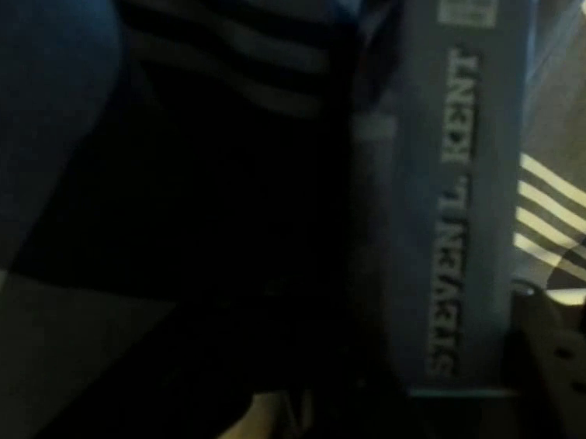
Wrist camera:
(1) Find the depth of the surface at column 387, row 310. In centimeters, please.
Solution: 11.2
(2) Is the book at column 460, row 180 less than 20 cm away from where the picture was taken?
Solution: Yep.
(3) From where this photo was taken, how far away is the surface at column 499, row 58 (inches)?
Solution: 4.1
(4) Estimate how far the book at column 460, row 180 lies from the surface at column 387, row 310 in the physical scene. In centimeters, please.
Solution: 2.9
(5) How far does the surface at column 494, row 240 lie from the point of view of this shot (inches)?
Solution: 4.3
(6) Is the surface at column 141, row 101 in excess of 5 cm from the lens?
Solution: Yep.
